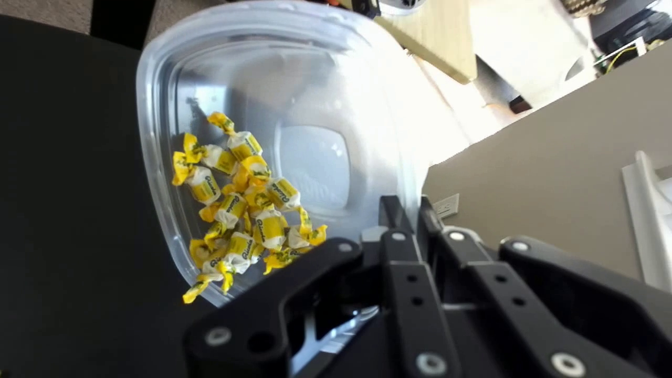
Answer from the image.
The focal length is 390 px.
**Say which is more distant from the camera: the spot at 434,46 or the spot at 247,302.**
The spot at 434,46

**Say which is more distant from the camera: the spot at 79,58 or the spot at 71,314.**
The spot at 79,58

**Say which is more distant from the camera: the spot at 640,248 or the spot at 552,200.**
The spot at 552,200

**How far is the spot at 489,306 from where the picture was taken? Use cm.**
9.1 centimetres

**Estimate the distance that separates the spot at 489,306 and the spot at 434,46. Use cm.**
51.6 centimetres

